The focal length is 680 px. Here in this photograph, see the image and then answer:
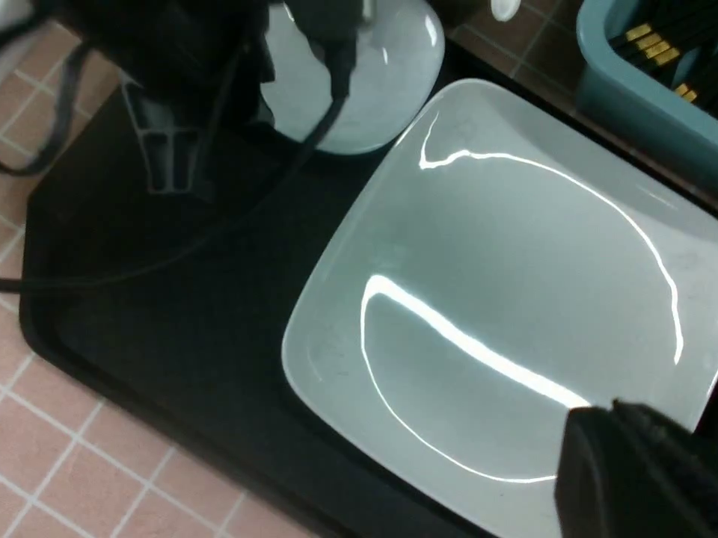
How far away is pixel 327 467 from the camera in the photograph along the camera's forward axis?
397 mm

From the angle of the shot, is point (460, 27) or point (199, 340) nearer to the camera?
point (199, 340)

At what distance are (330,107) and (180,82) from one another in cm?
15.1

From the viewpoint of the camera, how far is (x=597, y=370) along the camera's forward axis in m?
0.425

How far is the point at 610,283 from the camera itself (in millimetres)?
436

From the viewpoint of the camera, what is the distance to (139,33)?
25.8cm

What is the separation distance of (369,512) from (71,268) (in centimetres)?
22.4

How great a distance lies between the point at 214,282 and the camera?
40.7 centimetres

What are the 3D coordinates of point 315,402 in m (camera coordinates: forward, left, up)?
(0.394, 0.025, -0.078)

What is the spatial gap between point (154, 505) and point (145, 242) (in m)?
0.152

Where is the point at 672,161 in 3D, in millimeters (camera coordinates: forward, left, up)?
(445, -204, 70)

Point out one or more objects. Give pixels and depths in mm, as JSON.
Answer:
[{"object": "plate", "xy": [520, 299], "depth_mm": 428}]

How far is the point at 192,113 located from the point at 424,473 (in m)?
0.241

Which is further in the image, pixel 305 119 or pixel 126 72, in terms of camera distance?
pixel 305 119

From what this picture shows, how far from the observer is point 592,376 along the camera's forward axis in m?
0.423

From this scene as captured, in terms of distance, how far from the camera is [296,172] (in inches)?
16.80

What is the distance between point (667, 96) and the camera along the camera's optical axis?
373 millimetres
